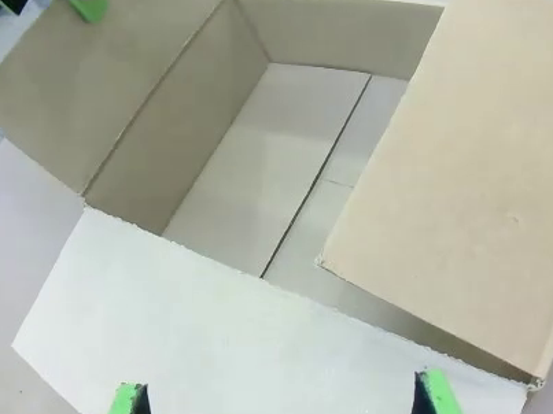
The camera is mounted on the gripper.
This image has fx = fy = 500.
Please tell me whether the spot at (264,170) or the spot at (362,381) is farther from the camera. The spot at (264,170)
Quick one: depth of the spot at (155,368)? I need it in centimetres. 28.5 centimeters
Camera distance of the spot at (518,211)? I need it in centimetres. 22.7 centimeters
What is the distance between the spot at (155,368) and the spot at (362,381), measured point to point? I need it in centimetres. 12.8 centimeters
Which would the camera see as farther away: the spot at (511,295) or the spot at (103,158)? The spot at (103,158)
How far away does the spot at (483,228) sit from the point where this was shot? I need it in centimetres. 22.7 centimeters
